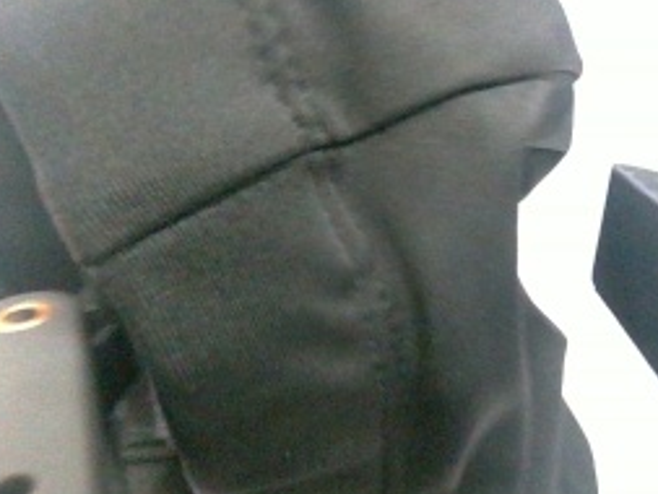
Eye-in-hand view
the spot at 630,367 distance from the spot at 128,300 (mm)	174
the spot at 133,196 / the spot at 219,271 distance (mm)	14
the spot at 219,271 observed depth (mm)	76
